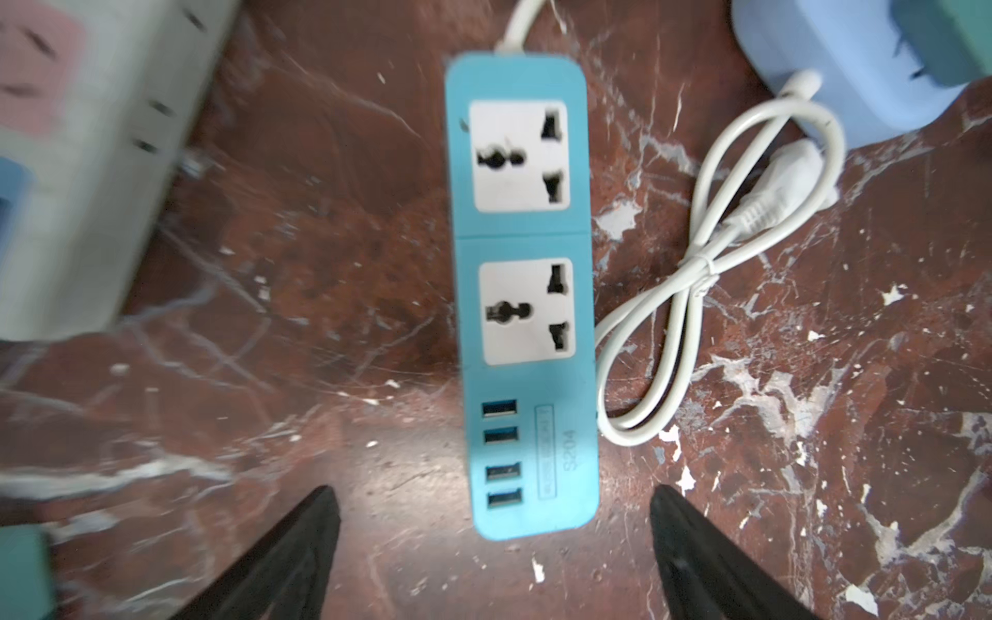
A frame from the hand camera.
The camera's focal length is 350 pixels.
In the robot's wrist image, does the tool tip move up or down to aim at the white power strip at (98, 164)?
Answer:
Up
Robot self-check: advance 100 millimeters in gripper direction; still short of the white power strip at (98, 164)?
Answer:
No
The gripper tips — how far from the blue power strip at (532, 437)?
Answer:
37 millimeters
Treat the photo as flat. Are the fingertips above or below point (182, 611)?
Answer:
Above
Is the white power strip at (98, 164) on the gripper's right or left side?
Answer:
Left
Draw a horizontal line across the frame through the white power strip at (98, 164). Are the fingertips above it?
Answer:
No
